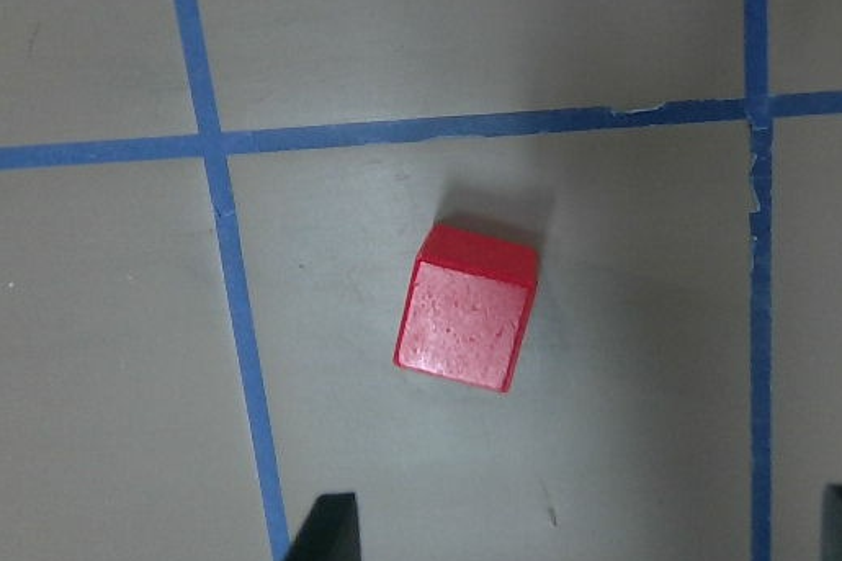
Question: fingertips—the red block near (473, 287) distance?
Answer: 6 inches

